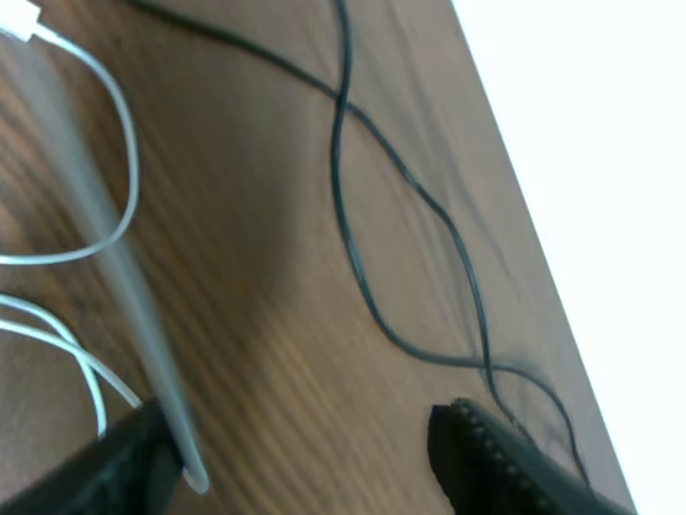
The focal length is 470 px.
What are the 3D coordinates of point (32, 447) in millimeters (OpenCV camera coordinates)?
(-115, 71, 166)

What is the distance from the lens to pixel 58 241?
0.175 metres

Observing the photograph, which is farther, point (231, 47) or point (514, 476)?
point (231, 47)

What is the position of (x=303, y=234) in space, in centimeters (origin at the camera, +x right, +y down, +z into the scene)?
(-2.2, -1.3, 25.9)

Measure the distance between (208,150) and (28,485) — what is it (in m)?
0.155

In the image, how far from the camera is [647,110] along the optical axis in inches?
13.59

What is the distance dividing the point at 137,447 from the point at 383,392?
0.242 m

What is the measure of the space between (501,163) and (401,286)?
171mm

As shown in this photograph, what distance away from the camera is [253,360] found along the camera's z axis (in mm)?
234

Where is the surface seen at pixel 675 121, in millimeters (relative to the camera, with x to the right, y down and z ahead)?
(229, -95, 340)

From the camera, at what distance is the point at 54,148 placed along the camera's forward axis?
0.175 m

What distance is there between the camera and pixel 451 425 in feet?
0.273

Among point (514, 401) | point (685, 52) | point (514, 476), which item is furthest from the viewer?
point (514, 401)

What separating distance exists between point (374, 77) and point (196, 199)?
154 mm

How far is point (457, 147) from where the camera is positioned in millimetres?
368

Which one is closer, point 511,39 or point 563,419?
point 511,39

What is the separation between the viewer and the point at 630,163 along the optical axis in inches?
14.67

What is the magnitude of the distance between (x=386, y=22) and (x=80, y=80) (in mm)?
208

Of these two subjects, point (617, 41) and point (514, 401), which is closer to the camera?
point (617, 41)

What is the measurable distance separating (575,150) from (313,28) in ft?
0.787

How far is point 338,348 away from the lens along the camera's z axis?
0.274m

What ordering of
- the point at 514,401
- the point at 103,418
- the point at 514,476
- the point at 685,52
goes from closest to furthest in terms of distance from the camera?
the point at 514,476
the point at 103,418
the point at 685,52
the point at 514,401

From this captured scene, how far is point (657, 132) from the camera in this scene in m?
0.350
